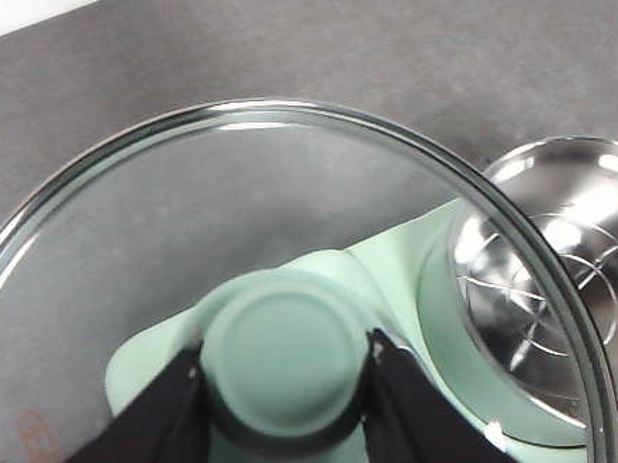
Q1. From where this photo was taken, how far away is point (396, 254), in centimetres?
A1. Around 42.3 centimetres.

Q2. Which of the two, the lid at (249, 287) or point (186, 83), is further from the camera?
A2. It's point (186, 83).

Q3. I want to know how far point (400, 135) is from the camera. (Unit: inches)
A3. Close to 6.7 inches.

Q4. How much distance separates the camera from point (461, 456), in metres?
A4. Its depth is about 0.081 metres.

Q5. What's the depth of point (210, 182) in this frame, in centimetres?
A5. It's about 45.9 centimetres away.

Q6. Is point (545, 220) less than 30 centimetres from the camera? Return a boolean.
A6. false

